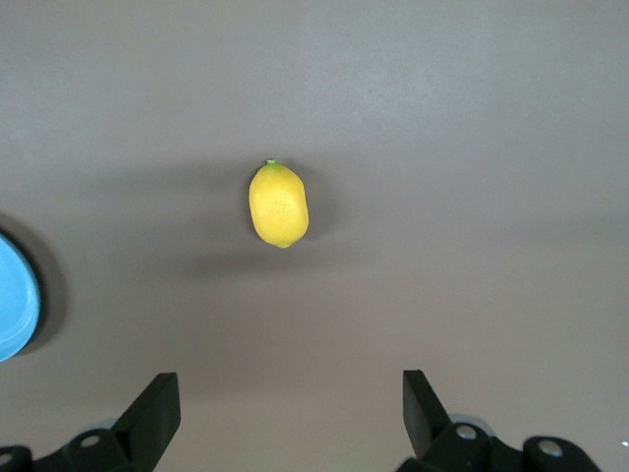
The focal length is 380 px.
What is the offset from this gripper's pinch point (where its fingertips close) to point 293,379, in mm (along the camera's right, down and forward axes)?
(-20, 127, 337)

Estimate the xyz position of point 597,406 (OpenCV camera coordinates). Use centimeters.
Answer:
(38.5, 23.2, 51.7)

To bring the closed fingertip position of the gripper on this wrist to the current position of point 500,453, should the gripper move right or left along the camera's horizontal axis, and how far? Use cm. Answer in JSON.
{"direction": "right", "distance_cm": 6.0}

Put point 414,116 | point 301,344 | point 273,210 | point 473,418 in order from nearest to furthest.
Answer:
point 273,210 → point 414,116 → point 301,344 → point 473,418

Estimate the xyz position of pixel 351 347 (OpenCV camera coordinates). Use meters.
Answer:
(0.044, 0.141, 0.488)

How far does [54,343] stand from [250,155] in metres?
0.353

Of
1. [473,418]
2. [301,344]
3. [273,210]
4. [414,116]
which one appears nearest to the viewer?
[273,210]

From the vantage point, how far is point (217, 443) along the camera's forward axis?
0.530 m

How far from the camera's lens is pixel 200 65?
39.3 centimetres

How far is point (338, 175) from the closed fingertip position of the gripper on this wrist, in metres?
0.295

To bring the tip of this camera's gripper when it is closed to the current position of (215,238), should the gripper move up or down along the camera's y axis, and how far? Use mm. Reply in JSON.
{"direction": "up", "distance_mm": 59}

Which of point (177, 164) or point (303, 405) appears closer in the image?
point (177, 164)

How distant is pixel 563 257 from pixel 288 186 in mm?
343

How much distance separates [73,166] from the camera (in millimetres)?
421

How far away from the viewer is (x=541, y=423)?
0.525 m

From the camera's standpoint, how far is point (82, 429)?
1.704ft

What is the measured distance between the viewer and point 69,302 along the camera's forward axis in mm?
467

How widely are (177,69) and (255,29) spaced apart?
0.298 ft

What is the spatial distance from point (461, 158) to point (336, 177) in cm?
14.0

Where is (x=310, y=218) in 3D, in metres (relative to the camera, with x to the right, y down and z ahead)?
(-0.008, -0.022, 0.441)

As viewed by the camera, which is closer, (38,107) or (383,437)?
(38,107)

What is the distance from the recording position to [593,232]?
0.447 m

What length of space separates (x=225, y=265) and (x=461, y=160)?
0.975 feet

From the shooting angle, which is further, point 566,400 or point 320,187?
point 566,400

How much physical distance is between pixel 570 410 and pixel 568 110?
1.311 ft

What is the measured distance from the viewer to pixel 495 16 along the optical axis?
382 mm

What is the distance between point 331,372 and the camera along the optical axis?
0.498m
